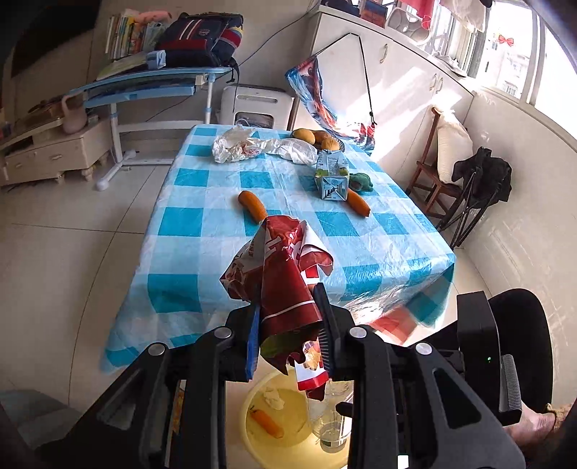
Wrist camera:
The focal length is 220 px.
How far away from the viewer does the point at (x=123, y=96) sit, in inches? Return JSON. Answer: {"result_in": 23.5}
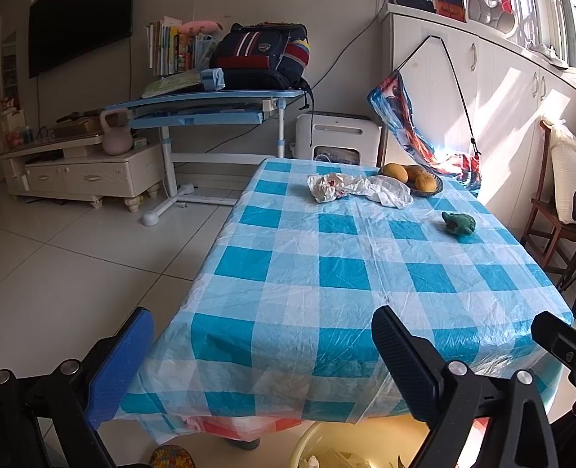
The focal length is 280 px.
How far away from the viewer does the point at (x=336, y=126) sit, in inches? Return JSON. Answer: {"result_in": 41.6}
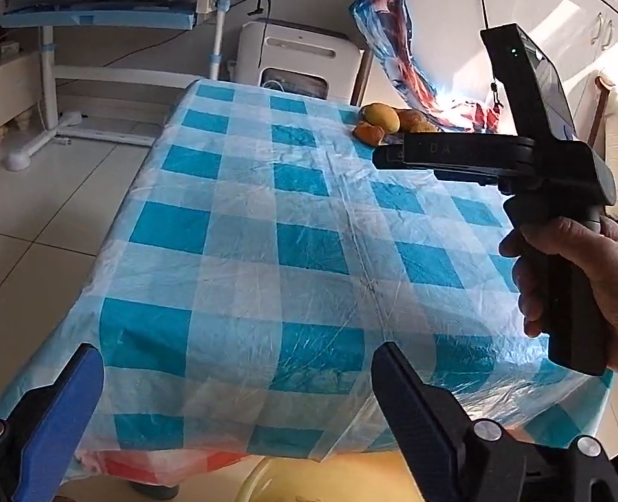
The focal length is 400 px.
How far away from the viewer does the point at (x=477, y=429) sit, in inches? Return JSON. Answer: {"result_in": 3.1}
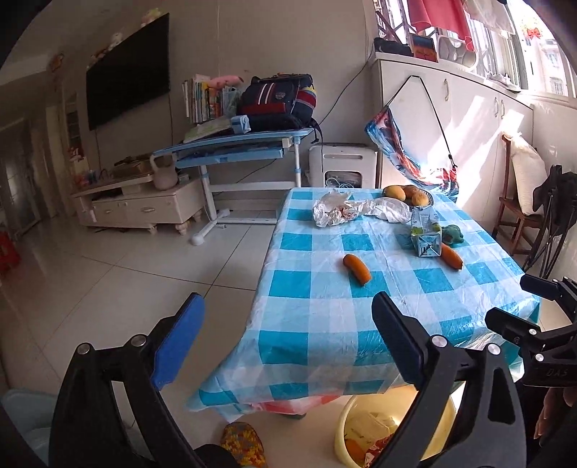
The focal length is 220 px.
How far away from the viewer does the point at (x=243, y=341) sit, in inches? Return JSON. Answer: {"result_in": 9.1}
